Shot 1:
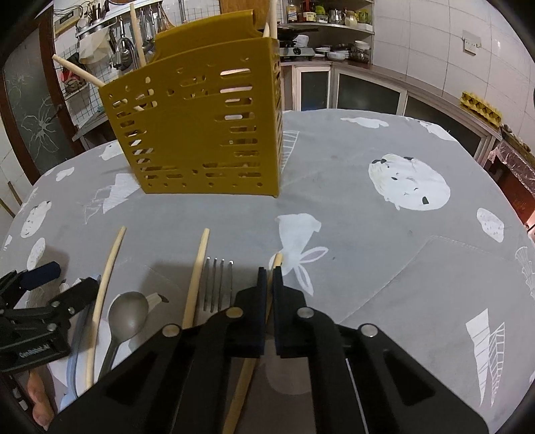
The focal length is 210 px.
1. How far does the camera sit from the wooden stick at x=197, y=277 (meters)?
0.132 m
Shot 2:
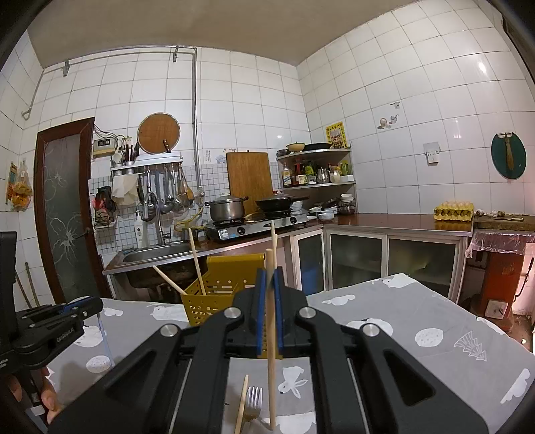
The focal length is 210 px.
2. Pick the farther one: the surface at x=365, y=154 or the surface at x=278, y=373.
the surface at x=365, y=154
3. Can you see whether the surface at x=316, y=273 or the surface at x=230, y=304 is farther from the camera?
the surface at x=316, y=273
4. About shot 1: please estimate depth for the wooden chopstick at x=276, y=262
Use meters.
0.136 m
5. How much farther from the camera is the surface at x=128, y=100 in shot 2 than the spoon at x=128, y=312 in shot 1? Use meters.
1.136 m
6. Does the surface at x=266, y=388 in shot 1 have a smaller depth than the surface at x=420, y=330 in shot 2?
yes
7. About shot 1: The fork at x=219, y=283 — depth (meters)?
0.129 m
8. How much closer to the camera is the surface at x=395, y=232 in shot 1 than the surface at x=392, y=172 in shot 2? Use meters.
1.379 m
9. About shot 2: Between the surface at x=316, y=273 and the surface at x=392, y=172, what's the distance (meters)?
1.092 m
